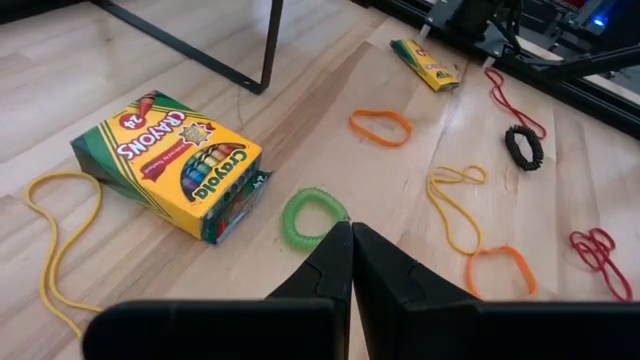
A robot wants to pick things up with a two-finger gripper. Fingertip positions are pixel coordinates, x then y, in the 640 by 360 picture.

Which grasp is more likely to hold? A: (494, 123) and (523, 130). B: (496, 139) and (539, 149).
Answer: B

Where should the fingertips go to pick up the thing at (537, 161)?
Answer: [[492, 143], [544, 149]]

